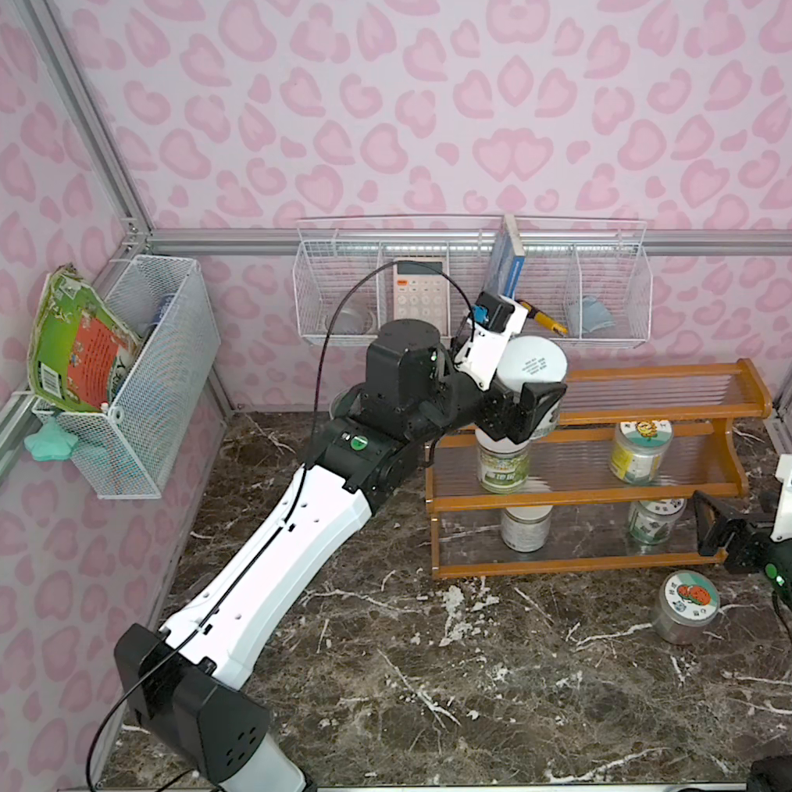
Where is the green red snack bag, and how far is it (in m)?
(80, 354), 0.755 m
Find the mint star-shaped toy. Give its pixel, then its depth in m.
(51, 441), 0.639 m
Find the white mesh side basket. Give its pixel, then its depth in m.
(129, 448), 0.742 m
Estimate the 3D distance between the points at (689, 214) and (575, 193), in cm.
19.6
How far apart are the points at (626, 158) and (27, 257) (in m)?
0.840
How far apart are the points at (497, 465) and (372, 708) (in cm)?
39.6
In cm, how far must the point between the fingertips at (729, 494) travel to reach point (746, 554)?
10.7
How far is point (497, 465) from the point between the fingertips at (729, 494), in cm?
31.1
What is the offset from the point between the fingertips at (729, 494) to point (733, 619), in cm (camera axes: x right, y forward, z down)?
9.9, 21.4, 21.4
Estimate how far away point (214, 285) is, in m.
1.060
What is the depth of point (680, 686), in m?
0.864
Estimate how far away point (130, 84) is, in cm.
80.8
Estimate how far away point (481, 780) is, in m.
0.788
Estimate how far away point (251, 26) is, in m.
0.765
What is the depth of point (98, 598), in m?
0.876
